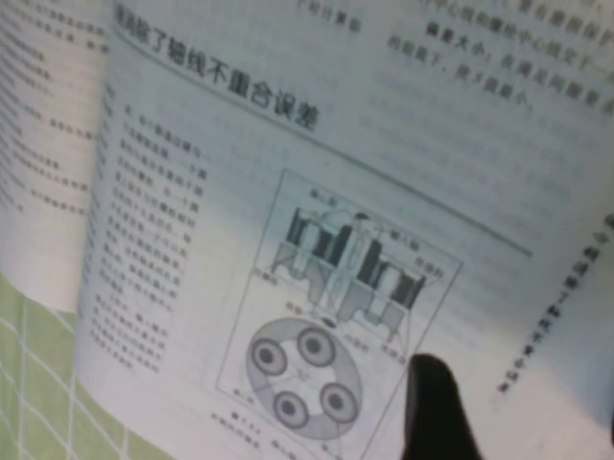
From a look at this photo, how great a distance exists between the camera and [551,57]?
118mm

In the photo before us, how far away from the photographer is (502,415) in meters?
0.142

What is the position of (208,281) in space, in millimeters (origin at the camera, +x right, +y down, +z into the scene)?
(-29, 12, 176)

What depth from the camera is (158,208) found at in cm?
17.8

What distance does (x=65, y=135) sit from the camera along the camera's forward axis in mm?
212

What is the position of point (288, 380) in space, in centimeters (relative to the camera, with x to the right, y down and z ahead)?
(-0.5, 4.1, 17.3)

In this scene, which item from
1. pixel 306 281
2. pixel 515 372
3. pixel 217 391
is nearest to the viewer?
pixel 515 372

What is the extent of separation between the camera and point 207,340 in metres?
0.184

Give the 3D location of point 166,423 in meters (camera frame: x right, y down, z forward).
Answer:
(-0.048, 0.063, 0.205)

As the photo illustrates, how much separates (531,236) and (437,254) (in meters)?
0.022

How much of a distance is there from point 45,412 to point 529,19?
12.93 inches

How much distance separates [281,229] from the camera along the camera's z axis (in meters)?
0.159

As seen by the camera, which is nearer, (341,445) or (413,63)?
(413,63)

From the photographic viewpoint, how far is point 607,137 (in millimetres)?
116

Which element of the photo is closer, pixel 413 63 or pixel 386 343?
pixel 413 63

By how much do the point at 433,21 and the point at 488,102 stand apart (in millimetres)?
21

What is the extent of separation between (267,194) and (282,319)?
0.037 meters

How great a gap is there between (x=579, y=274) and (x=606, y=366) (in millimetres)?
22

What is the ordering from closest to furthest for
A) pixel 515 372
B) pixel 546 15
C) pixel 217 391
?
pixel 546 15 < pixel 515 372 < pixel 217 391

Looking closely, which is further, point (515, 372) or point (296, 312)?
point (296, 312)

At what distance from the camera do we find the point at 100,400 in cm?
21.9

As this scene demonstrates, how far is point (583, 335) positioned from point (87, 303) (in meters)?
0.164

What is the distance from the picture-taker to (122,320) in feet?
0.663
